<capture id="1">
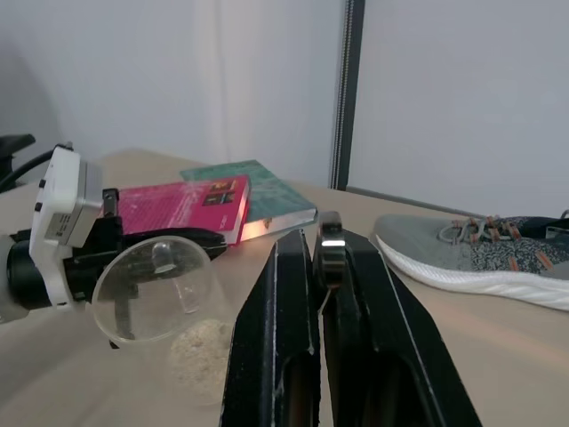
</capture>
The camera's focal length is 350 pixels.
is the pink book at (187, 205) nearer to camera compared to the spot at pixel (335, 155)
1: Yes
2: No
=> 1
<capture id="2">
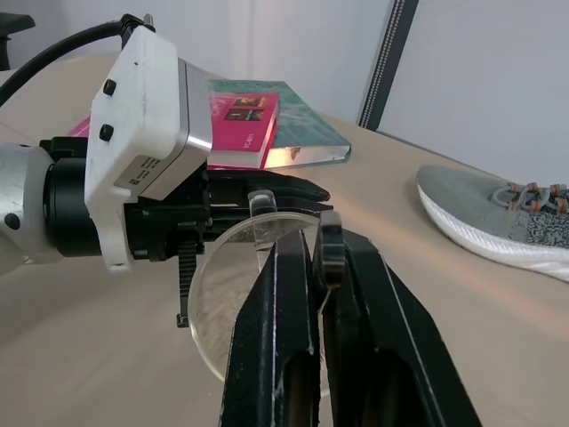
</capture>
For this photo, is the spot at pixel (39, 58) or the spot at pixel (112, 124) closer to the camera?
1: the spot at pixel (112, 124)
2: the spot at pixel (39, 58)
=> 1
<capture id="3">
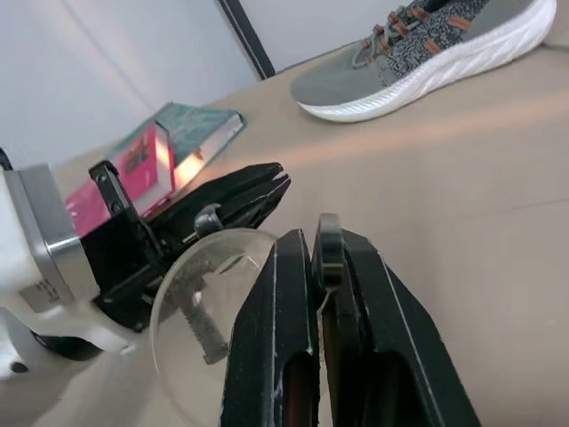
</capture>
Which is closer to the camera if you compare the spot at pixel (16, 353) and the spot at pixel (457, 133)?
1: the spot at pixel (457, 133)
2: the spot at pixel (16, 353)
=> 2
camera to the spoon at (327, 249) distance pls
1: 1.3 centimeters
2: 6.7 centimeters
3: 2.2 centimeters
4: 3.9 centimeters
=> 2
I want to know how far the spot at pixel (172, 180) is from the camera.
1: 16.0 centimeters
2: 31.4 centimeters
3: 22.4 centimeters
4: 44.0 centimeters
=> 4
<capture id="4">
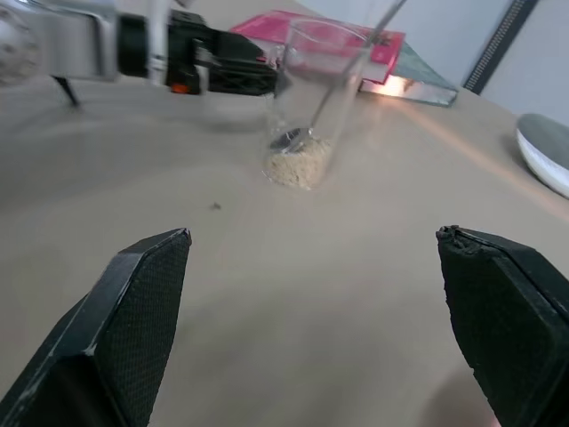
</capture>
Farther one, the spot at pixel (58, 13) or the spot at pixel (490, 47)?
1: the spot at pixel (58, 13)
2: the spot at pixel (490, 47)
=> 2
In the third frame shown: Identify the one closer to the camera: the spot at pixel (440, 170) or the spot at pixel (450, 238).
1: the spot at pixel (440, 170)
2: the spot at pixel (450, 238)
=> 2
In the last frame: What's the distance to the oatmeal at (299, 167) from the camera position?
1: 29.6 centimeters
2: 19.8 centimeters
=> 1
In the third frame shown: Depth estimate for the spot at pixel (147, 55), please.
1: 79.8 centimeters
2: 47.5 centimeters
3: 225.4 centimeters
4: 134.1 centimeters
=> 1
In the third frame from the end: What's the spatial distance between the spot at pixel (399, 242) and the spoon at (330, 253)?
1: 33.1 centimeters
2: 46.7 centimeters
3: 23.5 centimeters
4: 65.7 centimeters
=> 1
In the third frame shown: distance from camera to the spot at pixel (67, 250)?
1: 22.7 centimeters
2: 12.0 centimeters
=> 2
